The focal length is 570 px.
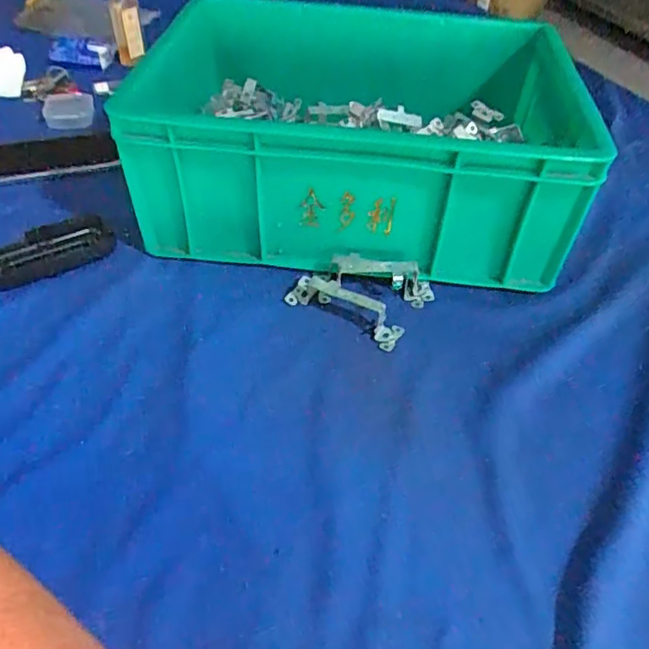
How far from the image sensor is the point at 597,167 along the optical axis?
441 millimetres

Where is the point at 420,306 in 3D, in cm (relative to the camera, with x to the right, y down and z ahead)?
(8.8, -1.6, 51.5)

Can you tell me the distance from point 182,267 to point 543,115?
400 millimetres

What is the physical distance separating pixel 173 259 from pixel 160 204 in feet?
0.195

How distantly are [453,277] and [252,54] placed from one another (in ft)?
1.248

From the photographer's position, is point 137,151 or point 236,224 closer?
point 137,151

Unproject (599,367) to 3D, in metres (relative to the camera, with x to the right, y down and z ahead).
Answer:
(0.224, 0.035, 0.456)

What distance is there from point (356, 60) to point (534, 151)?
0.342 m

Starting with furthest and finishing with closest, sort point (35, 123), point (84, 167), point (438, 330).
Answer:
point (35, 123) > point (84, 167) > point (438, 330)

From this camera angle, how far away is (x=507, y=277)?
520mm

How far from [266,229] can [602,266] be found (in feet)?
1.094

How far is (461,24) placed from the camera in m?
0.641

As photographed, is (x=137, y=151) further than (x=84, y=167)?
No

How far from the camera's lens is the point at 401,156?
17.39 inches

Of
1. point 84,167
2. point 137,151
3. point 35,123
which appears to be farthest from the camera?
point 35,123

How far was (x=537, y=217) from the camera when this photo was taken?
0.477 meters

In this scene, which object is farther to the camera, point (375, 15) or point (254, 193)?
point (375, 15)

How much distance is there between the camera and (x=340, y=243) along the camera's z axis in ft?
1.711

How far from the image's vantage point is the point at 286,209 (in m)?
0.502

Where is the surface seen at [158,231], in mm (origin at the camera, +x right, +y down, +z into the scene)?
(-150, -84, 520)

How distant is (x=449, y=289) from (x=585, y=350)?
0.129 meters

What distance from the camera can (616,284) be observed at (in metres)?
0.541

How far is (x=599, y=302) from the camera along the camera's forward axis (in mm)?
519
